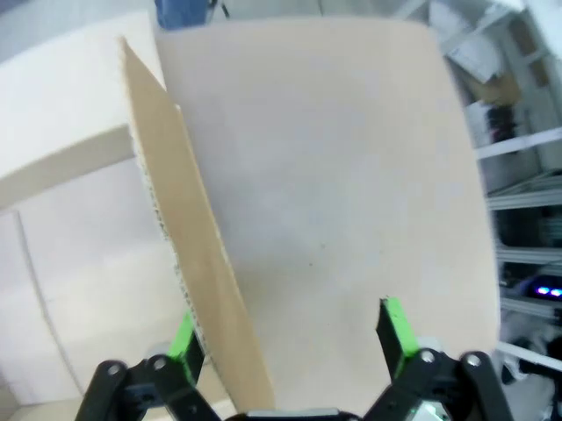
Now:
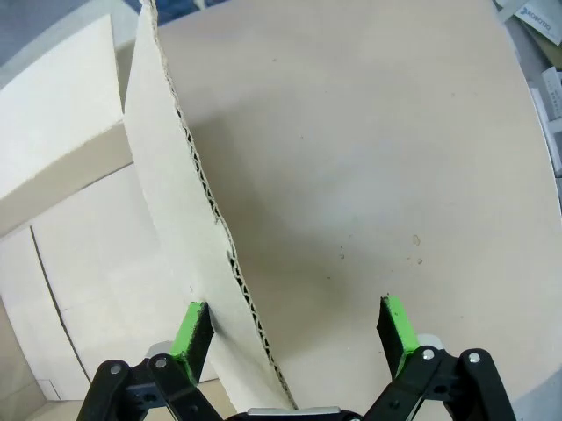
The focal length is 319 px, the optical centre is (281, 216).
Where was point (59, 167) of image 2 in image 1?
[82, 147]
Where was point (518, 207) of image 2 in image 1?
[454, 209]
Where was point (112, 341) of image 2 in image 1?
[104, 331]
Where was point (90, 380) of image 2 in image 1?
[76, 377]
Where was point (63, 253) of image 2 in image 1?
[53, 241]
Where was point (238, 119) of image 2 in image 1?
[238, 125]
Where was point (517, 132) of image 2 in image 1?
[454, 151]
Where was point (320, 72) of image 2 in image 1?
[306, 93]
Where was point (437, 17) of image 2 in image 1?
[398, 57]
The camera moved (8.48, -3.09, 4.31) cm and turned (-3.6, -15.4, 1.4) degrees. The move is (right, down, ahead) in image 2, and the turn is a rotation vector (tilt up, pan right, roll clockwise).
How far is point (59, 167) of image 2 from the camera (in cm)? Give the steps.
In image 1: (82, 147)
Lens distortion: too large to triangulate
Depth: about 22.5 cm
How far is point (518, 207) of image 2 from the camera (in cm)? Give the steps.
In image 1: (454, 209)
Lens distortion: too large to triangulate
Depth: about 29.3 cm
